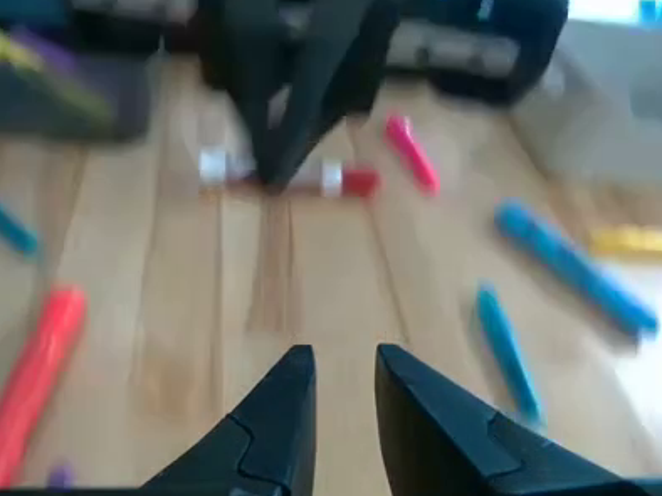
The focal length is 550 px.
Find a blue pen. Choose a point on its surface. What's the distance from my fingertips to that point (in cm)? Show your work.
Where the fingertips would meet: pixel (354, 372), depth ≈ 10.9 cm
Blue pen: pixel (525, 227), depth ≈ 36.1 cm
Ahead = object depth - fingertip depth = 36.1 - 10.9 = 25.2 cm
Right of the fingertips ≈ 13.7 cm
Down from the fingertips ≈ -5.3 cm
Total distance = √(ahead² + right² + down²) = √(25.2² + 13.7² + (-5.3)²) = 29.2 cm
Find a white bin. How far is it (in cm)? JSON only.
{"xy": [659, 108], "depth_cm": 52.3}
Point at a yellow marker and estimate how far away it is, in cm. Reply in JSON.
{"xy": [635, 242], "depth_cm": 38.1}
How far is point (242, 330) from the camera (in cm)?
28.7
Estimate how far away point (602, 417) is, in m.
0.288
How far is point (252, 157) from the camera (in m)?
0.173
